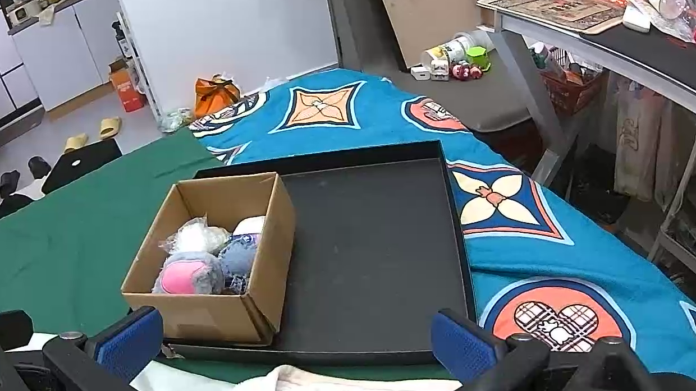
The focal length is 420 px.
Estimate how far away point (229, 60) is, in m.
1.86
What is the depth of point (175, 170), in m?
0.82
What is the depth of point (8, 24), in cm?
243.4
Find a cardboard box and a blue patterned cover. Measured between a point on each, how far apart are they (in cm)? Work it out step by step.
Cardboard box: at (205, 316), depth ≈ 42.5 cm
Blue patterned cover: at (564, 254), depth ≈ 45.3 cm
Offset across the image ≈ 43.9 cm
Depth offset = 45.3 − 42.5 = 2.8 cm
Straight-line distance = √(offset across the image² + depth offset²) = √(43.9² + 2.8²) = 44.0 cm
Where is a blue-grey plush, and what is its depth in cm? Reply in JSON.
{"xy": [239, 257], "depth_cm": 49.9}
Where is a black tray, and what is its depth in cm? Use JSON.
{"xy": [373, 243], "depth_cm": 55.0}
